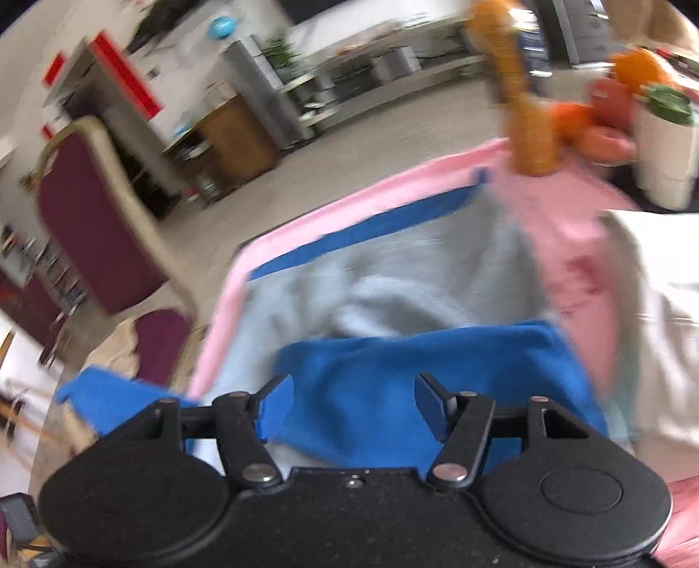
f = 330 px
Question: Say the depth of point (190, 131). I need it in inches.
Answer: It's about 74.7 inches away.

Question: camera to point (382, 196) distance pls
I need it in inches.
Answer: 21.0 inches, roughly.

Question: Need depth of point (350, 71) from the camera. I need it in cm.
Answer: Depth: 181.1 centimeters.

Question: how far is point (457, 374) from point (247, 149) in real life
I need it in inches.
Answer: Approximately 89.0 inches.

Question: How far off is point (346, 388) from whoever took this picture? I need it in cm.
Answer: It's about 30.2 centimeters away.

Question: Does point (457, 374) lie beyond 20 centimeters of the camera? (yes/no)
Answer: yes

